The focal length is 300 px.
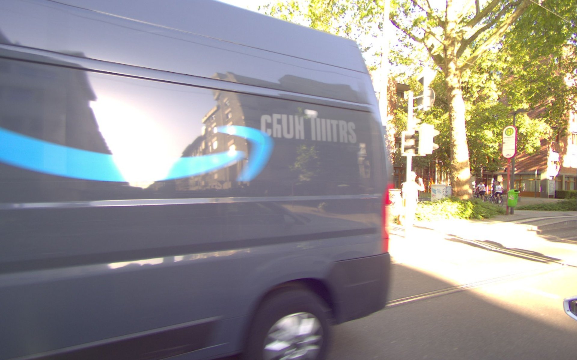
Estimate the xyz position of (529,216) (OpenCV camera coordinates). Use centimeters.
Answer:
(926, 128, 1149)

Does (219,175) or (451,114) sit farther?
(451,114)

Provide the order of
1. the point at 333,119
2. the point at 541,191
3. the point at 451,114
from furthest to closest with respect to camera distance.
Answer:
the point at 541,191, the point at 451,114, the point at 333,119

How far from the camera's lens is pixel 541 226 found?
9.99 m

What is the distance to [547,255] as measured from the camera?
253 inches

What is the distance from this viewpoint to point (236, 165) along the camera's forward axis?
182 cm

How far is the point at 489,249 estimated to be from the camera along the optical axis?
683cm

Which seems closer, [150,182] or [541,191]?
[150,182]

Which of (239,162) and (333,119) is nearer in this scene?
(239,162)

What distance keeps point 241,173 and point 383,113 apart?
1367 mm

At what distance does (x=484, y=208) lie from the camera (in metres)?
12.1

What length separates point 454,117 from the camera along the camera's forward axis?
12.6 m

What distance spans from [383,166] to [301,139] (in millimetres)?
816

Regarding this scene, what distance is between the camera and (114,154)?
1582 millimetres

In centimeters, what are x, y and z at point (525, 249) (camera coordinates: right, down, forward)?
(553, 153, 698)

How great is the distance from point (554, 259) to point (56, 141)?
8.25 meters

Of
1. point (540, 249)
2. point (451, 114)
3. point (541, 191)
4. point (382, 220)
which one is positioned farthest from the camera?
point (541, 191)

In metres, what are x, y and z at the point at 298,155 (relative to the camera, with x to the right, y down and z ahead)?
(0.06, -0.18, 2.08)

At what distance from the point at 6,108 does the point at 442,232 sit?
972 centimetres

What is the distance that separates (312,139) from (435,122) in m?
30.7

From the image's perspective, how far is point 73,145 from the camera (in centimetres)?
148

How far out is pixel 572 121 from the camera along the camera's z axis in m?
43.0

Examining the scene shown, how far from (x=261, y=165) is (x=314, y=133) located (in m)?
0.49
